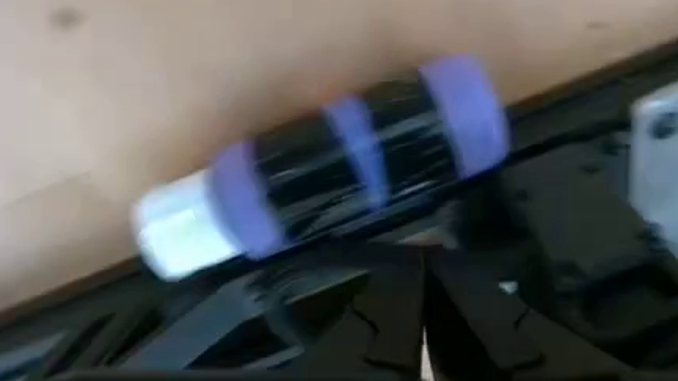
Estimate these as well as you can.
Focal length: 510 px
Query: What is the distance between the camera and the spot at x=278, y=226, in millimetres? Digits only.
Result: 131
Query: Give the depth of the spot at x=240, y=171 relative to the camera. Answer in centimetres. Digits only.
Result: 12.8
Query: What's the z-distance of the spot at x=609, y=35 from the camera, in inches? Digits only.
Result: 5.8
